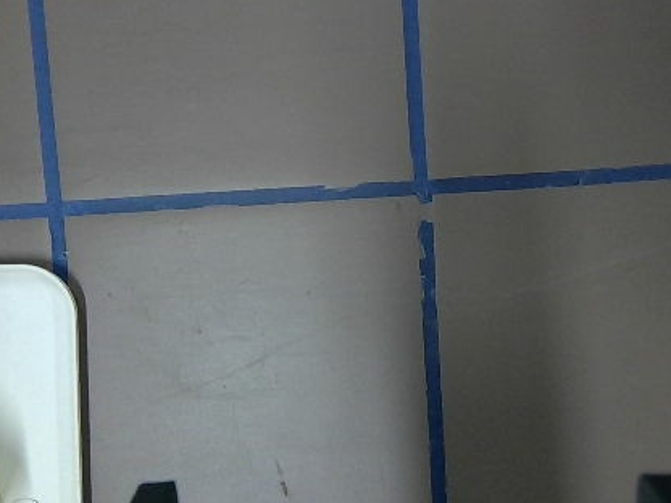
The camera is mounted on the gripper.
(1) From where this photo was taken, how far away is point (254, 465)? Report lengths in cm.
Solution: 50.5 centimetres or so.
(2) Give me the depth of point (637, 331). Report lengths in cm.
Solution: Maybe 49.1 centimetres.
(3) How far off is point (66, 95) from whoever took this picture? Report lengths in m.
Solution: Depth: 0.484 metres.
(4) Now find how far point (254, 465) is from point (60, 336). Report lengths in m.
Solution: About 0.154 metres, straight-line.
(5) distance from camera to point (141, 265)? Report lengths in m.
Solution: It's roughly 0.494 metres from the lens.
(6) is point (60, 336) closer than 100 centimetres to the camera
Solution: Yes.
